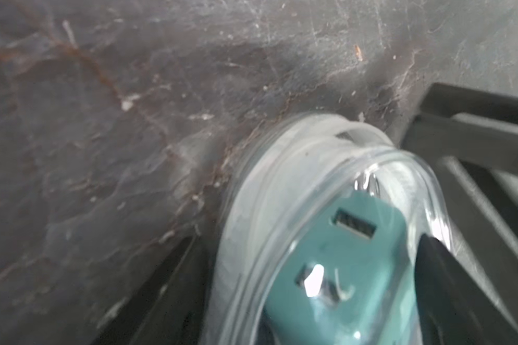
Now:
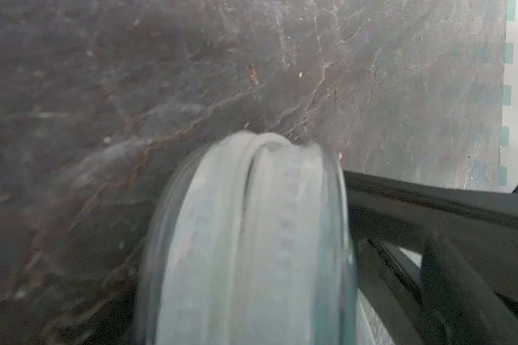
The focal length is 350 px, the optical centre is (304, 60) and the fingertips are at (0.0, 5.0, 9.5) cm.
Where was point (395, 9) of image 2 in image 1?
[478, 5]
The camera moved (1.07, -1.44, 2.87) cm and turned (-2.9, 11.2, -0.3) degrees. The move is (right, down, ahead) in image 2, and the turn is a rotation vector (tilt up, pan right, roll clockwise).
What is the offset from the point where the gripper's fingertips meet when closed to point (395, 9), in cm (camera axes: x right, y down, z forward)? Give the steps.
Match in image 1: (478, 5)
Lens distortion: small, but non-square pixels can throw off triangulation
Depth by eye ≈ 19.8 cm
Right of the camera ≈ 5.2 cm
Down from the camera ≈ -2.7 cm
Offset = (right, down, depth) − fingertips = (5.2, -2.7, 19.8) − (0.0, 5.0, 9.5) = (5.2, -7.7, 10.3) cm
Would the fingertips close on that exact spot? no
